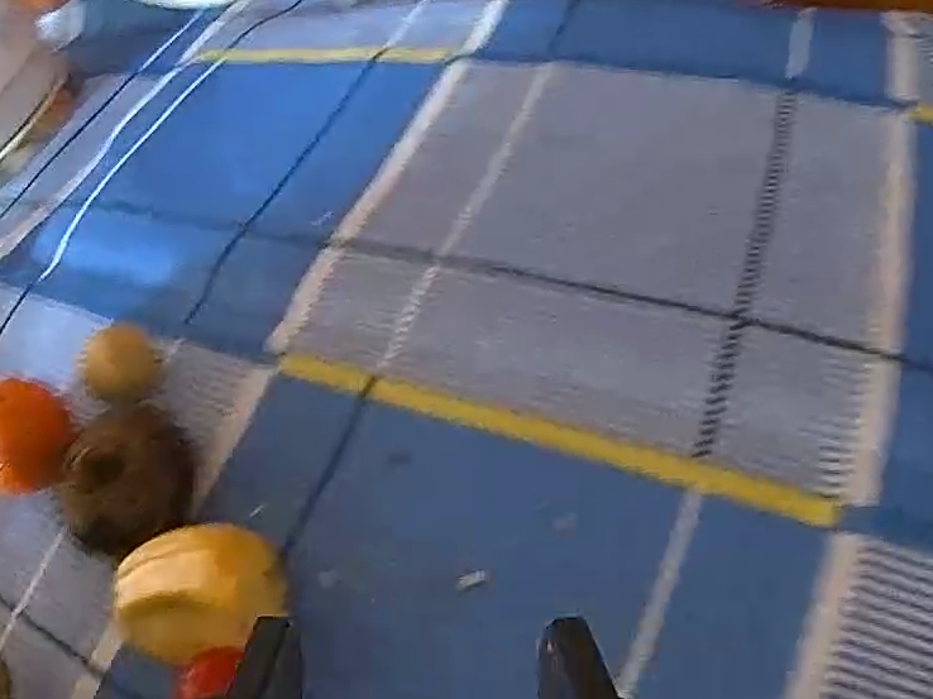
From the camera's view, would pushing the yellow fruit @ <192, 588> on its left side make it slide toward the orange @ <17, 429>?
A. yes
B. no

B.

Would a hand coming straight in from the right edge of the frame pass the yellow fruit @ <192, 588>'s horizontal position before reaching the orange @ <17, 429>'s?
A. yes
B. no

A.

